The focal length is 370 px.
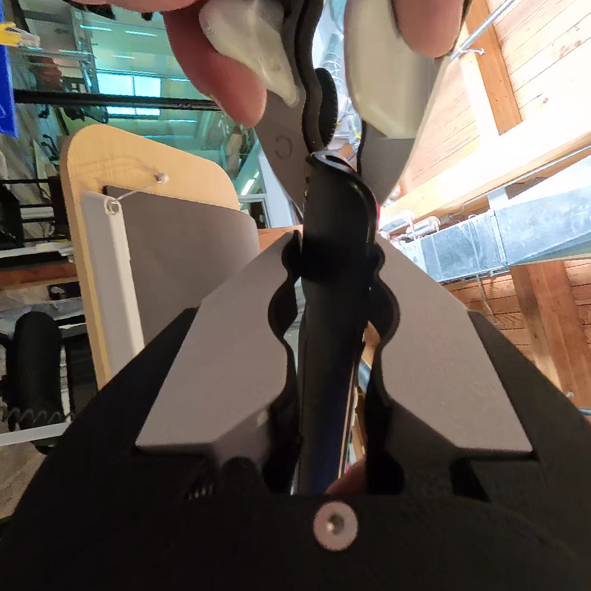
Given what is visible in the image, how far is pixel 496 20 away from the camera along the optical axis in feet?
7.865

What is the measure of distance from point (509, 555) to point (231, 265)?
0.441 m

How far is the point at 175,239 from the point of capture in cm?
37.4

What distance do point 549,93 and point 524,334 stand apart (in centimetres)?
171.4

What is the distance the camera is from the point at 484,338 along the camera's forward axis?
0.082m

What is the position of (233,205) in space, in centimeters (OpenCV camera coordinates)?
(-7.9, -12.1, 48.8)

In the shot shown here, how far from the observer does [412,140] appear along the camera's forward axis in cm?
11.0

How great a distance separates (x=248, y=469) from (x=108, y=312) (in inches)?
10.54

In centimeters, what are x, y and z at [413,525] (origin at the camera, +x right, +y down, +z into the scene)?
(1.6, 3.1, 5.0)

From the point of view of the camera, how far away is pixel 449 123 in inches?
117.47

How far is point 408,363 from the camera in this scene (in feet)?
0.256

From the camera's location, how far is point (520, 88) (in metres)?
2.352

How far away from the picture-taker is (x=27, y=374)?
4.799 feet

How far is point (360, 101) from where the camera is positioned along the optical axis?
9.5 centimetres

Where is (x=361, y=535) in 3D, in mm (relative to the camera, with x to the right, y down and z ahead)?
(9, 32, 51)

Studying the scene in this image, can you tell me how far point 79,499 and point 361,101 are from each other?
0.103m
